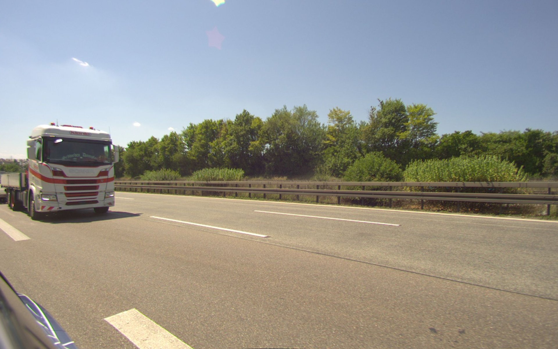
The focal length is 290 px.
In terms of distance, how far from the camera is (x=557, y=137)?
26998 mm

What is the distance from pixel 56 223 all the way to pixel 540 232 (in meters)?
14.2

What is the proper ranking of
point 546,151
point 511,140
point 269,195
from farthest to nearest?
point 511,140 > point 546,151 > point 269,195

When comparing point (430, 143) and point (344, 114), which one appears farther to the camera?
point (344, 114)

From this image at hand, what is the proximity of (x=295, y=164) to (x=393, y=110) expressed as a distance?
55.0ft

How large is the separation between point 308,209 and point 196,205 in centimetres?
639

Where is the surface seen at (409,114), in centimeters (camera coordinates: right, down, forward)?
(1698, -726, 3652)

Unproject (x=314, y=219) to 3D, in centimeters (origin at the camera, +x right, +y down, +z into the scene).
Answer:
(136, 150, 985)

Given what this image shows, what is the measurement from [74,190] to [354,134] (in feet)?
114

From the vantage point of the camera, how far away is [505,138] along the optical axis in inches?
1152

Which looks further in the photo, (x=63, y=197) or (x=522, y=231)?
(x=63, y=197)

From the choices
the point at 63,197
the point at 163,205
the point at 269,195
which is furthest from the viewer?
the point at 269,195

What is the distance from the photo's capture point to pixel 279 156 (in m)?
49.1

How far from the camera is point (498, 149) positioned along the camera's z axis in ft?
94.8

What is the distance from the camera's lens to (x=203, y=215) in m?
11.4

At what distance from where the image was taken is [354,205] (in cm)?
1461

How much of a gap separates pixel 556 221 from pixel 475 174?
2840 millimetres

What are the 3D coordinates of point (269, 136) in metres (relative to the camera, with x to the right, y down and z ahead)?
(-0.87, -6.12, 49.63)

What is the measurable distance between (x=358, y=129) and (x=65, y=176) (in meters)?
36.1

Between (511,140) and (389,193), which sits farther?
(511,140)

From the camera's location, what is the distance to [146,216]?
11.4 m

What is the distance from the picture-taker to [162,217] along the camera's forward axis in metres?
10.9

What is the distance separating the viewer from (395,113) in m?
37.9
